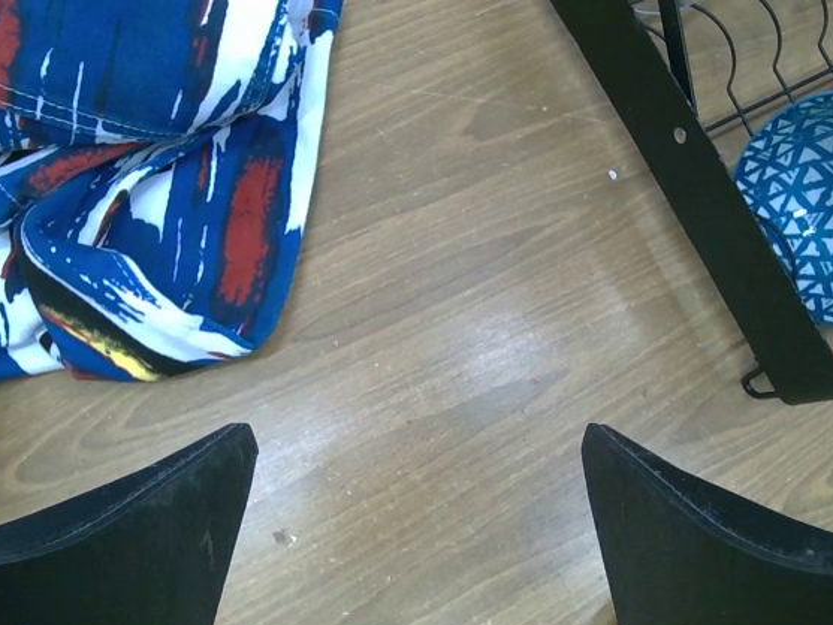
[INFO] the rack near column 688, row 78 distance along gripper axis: 8.1 in
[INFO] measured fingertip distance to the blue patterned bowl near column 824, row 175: 11.1 in
